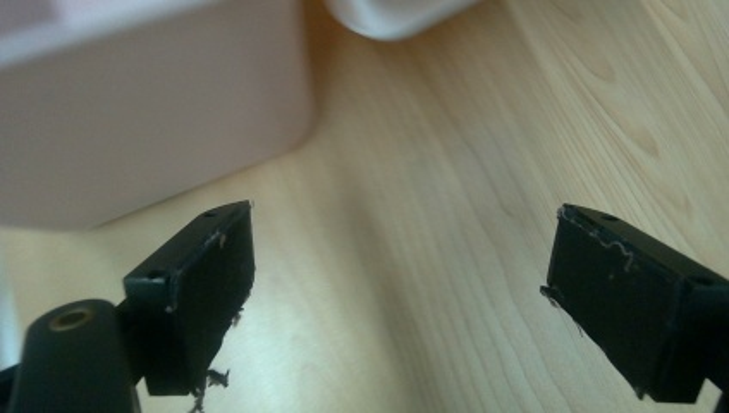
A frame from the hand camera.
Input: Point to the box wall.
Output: <138, 110>
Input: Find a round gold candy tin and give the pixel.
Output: I can't find the round gold candy tin in this picture.
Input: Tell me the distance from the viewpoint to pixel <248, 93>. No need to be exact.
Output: Roughly 0.13 m.
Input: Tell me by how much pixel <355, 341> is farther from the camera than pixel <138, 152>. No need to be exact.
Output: It's 0.05 m farther away.
